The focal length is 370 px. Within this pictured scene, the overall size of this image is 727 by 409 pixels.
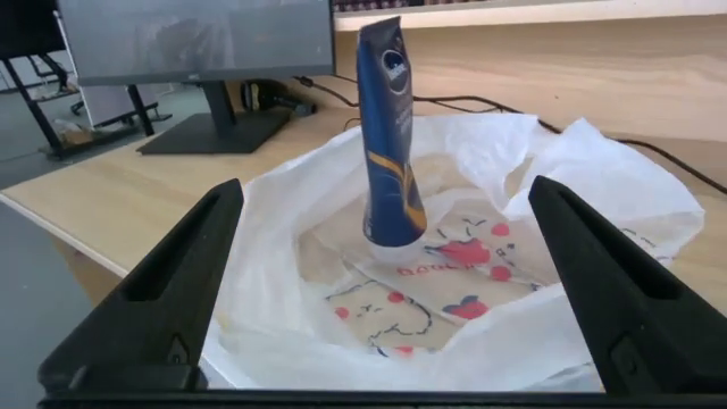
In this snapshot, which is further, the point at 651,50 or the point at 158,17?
the point at 158,17

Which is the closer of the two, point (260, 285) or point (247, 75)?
point (260, 285)

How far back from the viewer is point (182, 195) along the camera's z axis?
49.6 cm

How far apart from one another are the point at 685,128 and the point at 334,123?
505 millimetres

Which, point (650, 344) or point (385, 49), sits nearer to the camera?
point (650, 344)

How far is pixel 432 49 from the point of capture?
58.4 centimetres

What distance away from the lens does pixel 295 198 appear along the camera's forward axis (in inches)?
12.43

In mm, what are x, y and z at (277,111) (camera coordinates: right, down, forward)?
(-163, -181, 714)

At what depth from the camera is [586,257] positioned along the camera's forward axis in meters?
0.09

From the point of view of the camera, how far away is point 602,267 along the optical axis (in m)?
0.09

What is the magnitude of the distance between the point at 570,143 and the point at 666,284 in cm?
21.4

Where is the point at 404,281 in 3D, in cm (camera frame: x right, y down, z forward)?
(3.6, 6.3, 31.1)

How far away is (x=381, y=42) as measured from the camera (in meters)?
0.24

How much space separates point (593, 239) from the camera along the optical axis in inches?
3.60

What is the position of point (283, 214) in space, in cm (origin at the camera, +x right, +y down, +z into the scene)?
(-6.5, 0.7, 30.6)

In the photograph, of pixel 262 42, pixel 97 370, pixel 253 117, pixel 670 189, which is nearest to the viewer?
pixel 97 370

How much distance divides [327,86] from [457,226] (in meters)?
0.48

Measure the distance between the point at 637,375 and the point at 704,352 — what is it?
0.01 meters

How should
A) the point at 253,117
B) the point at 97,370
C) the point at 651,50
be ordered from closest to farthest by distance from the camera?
the point at 97,370, the point at 651,50, the point at 253,117

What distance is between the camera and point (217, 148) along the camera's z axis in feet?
2.00

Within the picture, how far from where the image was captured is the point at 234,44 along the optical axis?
57.4cm

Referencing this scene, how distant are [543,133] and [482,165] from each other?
0.163 feet

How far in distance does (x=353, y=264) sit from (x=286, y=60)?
14.56 inches
